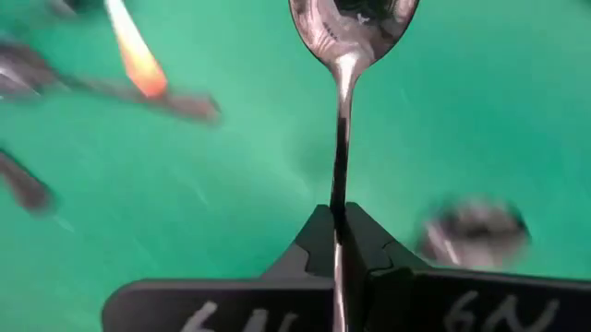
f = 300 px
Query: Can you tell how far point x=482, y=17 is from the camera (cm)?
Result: 20.9cm
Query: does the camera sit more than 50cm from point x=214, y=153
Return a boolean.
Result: False
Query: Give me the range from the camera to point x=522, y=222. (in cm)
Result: 17.9cm
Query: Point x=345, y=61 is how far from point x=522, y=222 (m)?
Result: 0.162m
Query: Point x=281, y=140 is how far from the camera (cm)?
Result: 19.2cm
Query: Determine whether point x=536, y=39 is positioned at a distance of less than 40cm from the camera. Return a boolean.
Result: True
